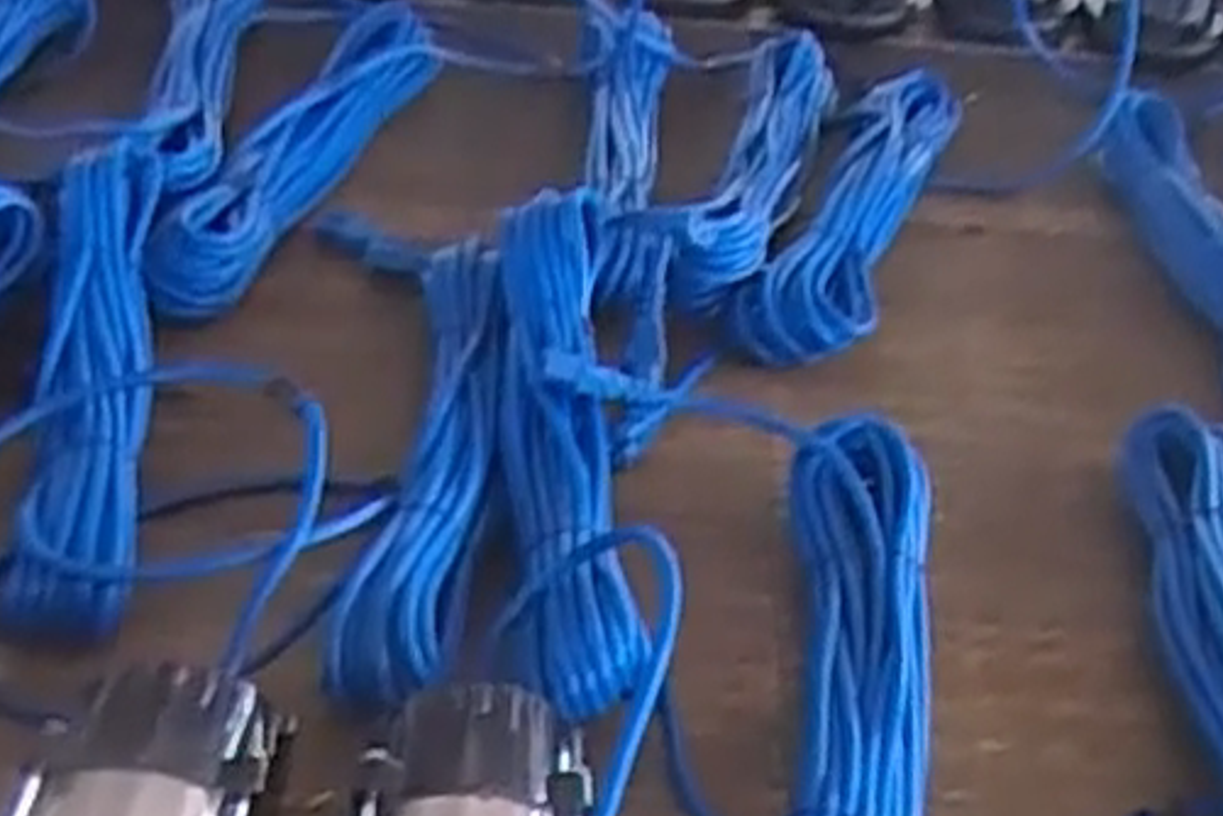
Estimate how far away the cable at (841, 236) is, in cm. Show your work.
Edge pixels: (941, 79), (762, 365)
True size ≈ 21.9 cm
Apparent size = √((941 - 762)² + (365 - 79)²) = 337 px
Focal length ≈ 1710 px
Distance from the camera = focal length × true size / apparent size = 1710 × 21.9 / 337 = 111.1 cm
